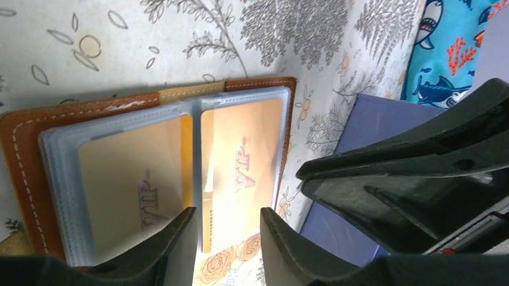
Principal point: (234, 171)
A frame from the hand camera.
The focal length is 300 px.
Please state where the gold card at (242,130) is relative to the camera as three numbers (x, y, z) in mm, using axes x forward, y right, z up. (154, 4, 21)
